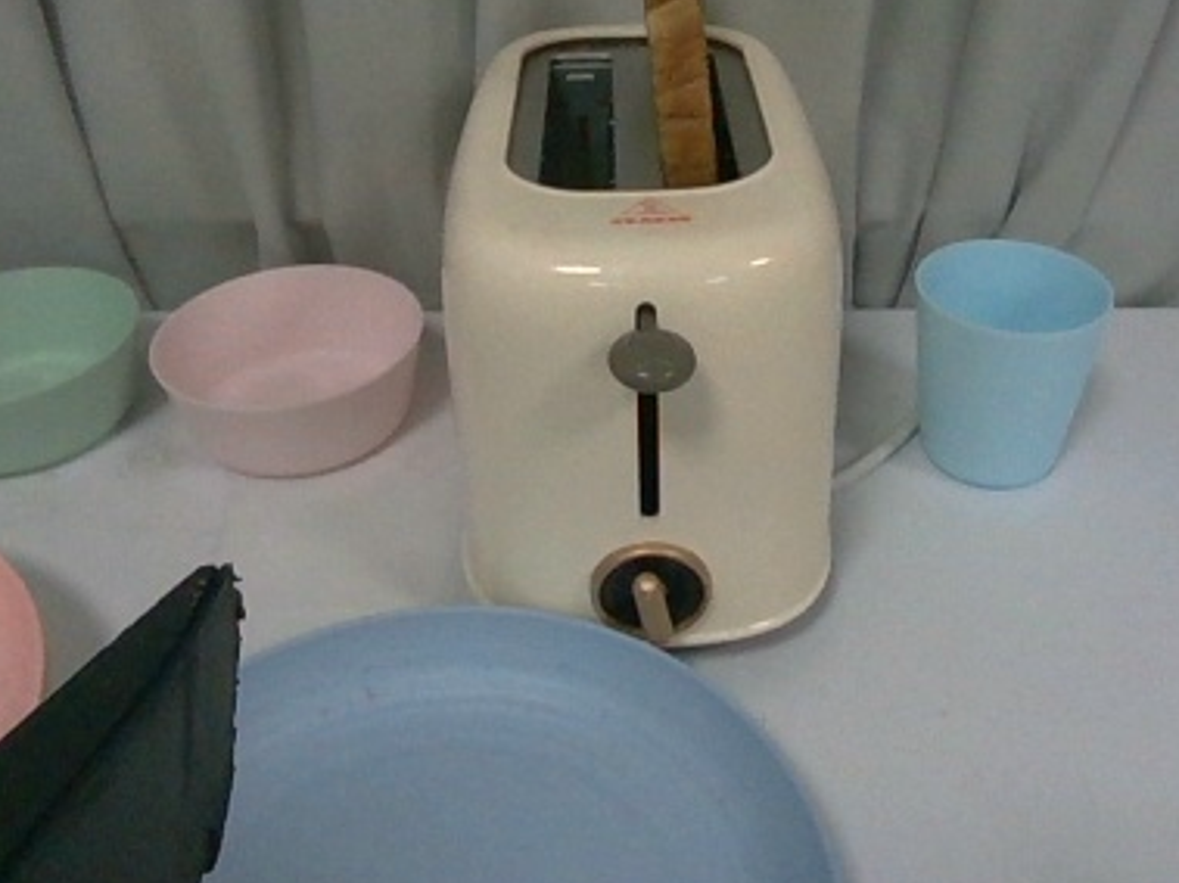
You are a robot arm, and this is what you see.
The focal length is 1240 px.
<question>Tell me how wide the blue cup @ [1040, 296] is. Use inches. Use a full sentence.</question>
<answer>Width-wise, the blue cup @ [1040, 296] comes in at 2.6 inches.</answer>
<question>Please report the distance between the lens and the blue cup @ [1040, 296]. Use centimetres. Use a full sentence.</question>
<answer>The blue cup @ [1040, 296] is at a depth of 52.0 centimetres.</answer>
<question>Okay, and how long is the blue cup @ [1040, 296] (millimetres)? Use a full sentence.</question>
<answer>Lengthwise, the blue cup @ [1040, 296] comes in at around 103 millimetres.</answer>
